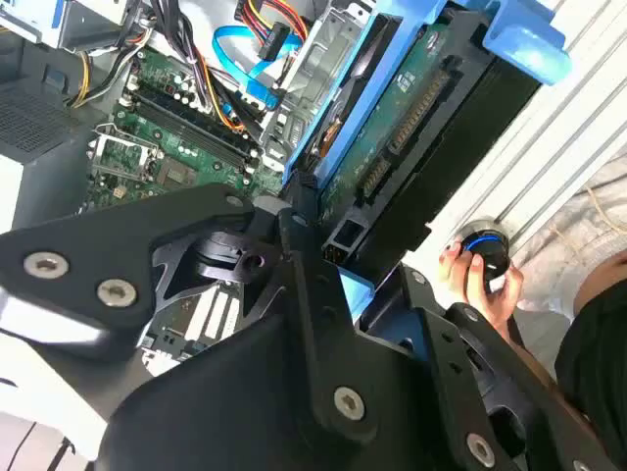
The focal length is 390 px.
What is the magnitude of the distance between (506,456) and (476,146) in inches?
2.74

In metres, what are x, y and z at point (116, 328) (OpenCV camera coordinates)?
(-0.031, 0.015, 0.060)

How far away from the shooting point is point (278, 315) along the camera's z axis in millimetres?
84

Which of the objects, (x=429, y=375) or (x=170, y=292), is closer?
(x=429, y=375)

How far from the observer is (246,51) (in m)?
0.417

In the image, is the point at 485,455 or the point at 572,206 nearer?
the point at 485,455

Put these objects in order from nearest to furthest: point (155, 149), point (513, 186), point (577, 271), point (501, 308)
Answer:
point (155, 149), point (513, 186), point (501, 308), point (577, 271)

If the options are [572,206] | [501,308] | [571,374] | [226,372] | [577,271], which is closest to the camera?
[226,372]

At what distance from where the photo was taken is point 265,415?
6.2 centimetres

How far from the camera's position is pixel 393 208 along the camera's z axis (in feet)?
0.365

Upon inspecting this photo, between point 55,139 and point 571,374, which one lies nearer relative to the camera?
point 55,139

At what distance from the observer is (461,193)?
1.640 feet

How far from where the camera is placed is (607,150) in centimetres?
46.5

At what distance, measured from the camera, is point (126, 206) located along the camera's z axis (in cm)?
8.6

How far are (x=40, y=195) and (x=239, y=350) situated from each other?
403mm

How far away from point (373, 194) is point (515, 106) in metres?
0.041

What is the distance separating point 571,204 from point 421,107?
63.7 cm

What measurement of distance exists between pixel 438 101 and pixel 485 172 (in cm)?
43.1

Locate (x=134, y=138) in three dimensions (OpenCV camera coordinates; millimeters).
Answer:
(-204, -109, 446)

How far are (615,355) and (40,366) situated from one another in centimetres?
75.0

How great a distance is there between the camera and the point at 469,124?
0.317 ft

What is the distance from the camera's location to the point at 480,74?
0.091 m

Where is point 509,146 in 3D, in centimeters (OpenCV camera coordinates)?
(24.0, -10.5, 46.7)
